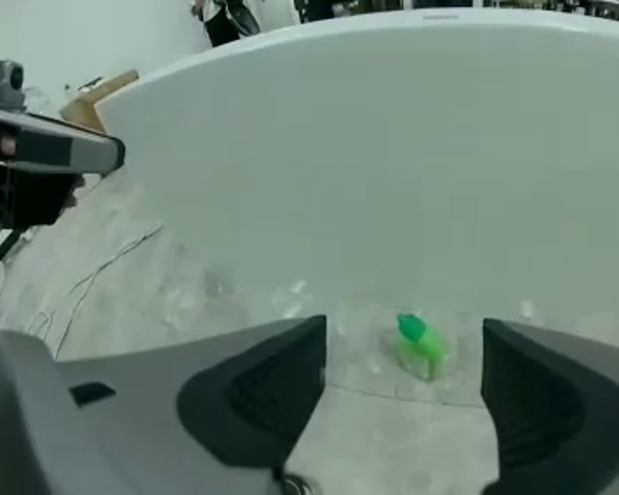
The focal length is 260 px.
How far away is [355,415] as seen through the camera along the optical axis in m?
0.536

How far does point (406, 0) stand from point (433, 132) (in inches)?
140.74

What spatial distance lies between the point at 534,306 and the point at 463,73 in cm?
49.4

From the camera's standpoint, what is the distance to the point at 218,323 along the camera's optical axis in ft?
2.626

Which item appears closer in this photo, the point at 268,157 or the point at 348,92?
the point at 348,92

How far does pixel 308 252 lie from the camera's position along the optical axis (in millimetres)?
547

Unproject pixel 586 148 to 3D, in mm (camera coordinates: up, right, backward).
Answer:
(96, 292, -164)

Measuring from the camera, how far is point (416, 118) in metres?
0.240

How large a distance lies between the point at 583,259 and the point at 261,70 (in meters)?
0.550

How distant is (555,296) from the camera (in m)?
0.366

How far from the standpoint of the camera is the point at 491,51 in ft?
0.498

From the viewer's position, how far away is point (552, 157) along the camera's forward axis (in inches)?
7.63

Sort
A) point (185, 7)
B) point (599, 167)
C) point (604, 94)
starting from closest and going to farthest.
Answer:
point (604, 94)
point (599, 167)
point (185, 7)

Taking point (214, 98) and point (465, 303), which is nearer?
point (214, 98)

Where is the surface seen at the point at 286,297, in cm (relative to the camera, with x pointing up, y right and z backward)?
(-13.5, -6.4, -74.0)

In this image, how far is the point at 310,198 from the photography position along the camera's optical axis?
1.367 ft

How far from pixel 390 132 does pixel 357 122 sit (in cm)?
4.1

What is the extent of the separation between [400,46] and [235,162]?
0.311m

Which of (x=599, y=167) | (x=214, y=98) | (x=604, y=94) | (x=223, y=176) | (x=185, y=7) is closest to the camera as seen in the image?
(x=604, y=94)

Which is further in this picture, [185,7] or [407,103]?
[185,7]

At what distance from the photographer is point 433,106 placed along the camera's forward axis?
22.1cm

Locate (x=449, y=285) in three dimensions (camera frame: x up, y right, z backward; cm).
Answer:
(-8.3, 26.0, -45.9)

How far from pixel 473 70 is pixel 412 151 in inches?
4.61
